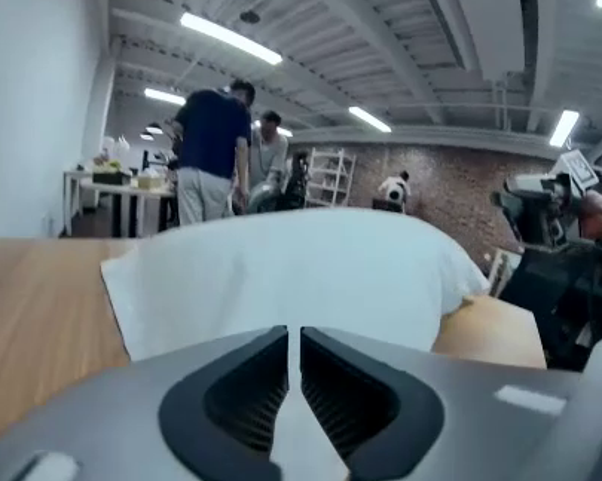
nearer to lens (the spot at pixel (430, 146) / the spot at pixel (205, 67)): The spot at pixel (205, 67)
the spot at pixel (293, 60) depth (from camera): 3.0 m
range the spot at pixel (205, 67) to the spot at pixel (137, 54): 1.3 m
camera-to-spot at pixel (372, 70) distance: 2.9 m
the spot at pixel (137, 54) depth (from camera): 2.6 m
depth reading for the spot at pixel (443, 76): 2.5 m
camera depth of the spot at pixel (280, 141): 2.0 m
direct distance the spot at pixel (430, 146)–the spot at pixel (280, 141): 3.8 m
